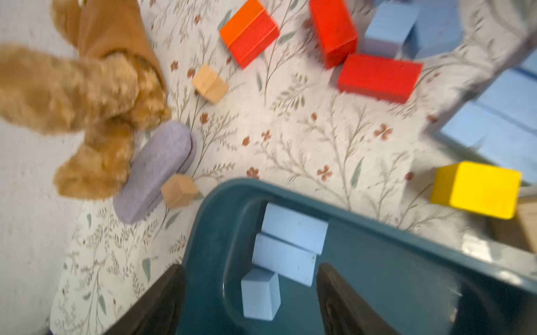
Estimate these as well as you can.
On the wrist cam picture, the cube is away from where the fingers aim, vertically, by 8 cm down.
Distance from the fingertips to the dark teal tray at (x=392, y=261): 13 cm.
For the fingertips to be even with the cube, the arm must advance 4 cm.
